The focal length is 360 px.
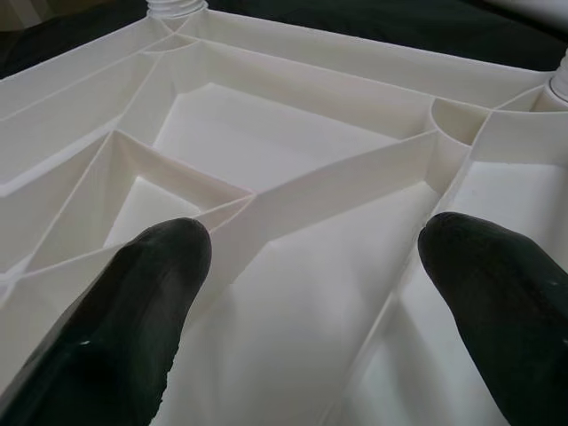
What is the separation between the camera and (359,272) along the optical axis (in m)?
0.152

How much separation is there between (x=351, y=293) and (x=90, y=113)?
19.7 cm

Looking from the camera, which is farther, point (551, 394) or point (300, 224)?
point (300, 224)

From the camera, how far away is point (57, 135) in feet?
0.701

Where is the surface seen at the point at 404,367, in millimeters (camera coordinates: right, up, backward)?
(39, -53, -121)

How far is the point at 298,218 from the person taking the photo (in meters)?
0.171

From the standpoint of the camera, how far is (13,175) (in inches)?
7.61

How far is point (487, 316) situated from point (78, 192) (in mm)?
178

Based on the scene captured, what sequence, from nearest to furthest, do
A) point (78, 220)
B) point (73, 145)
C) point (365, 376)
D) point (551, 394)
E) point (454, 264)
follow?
point (551, 394) < point (454, 264) < point (365, 376) < point (78, 220) < point (73, 145)

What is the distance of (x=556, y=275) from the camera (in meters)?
0.063

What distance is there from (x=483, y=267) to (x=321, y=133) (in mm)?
166

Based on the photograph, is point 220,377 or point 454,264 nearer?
point 454,264

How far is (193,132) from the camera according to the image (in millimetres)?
233

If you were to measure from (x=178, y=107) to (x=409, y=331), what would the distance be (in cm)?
20.6

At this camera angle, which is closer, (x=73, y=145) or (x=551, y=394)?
(x=551, y=394)

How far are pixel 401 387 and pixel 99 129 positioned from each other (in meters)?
0.217

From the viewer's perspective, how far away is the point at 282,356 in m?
0.129

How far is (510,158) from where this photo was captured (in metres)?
0.186

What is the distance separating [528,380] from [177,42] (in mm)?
308

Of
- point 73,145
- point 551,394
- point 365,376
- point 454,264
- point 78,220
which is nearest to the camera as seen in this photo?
point 551,394

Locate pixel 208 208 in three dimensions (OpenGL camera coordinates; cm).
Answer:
(-4.0, 0.2, -18.1)

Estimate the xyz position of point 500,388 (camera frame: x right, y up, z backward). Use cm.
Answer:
(4.1, -3.4, -6.9)

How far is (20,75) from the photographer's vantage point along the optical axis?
0.230 metres
